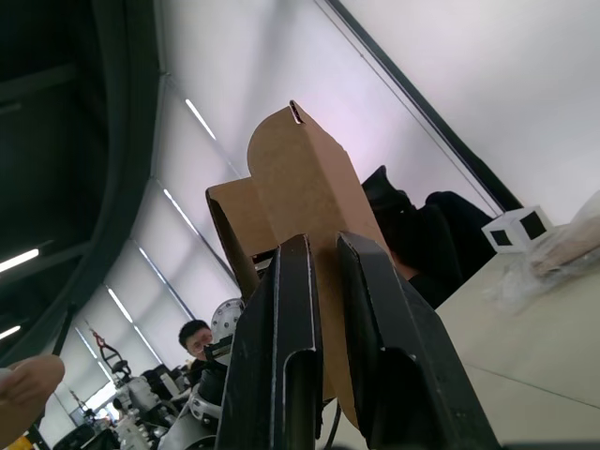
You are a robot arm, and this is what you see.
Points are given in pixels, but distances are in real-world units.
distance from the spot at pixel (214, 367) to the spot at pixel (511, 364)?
14.5 inches
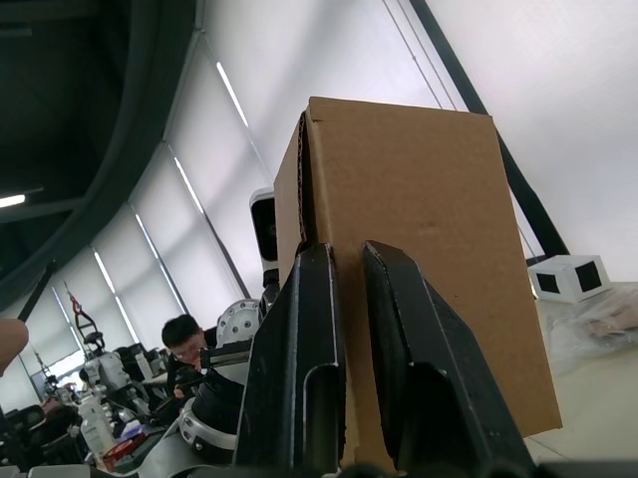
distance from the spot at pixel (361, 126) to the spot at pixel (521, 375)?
3.4 inches
